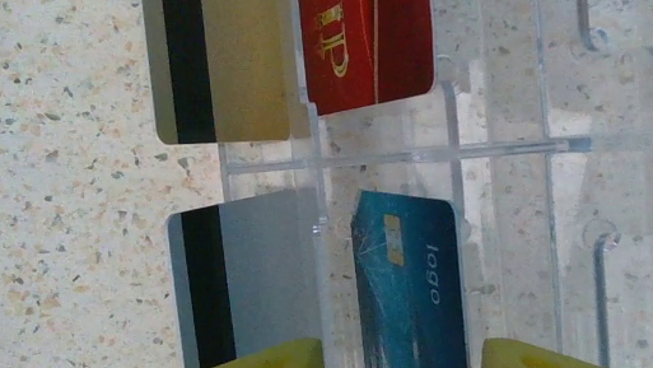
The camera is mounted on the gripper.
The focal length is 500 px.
Question: To set a block down between the grey card at pixel column 241, row 287 and the blue card at pixel column 413, row 325 in the image, which side of the grey card at pixel column 241, row 287 should it go on, right or left?
Answer: right

Question: For an arm entering from the left edge of the camera's view, which of the beige card at pixel column 215, row 7 or the blue card at pixel column 413, row 325 is first in line?
Answer: the beige card

